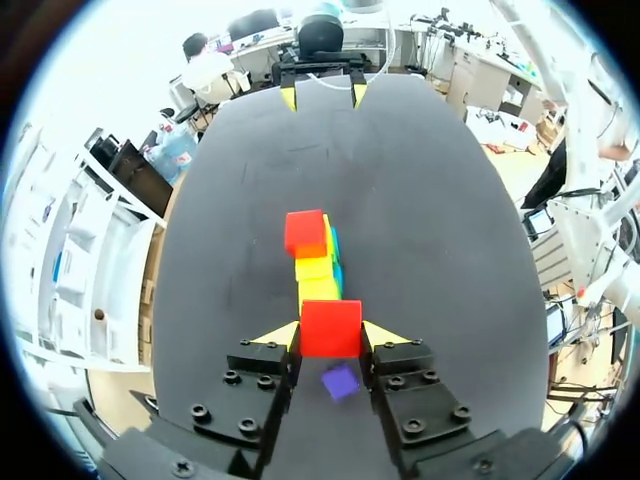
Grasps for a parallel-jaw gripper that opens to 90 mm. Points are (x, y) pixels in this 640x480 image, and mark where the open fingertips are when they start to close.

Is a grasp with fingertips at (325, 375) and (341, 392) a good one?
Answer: No

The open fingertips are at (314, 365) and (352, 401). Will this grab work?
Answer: Yes

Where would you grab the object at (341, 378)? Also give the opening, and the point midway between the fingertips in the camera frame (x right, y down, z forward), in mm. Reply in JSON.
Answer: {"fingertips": [[321, 386], [361, 367]], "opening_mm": 53, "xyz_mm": [13, 154, 208]}

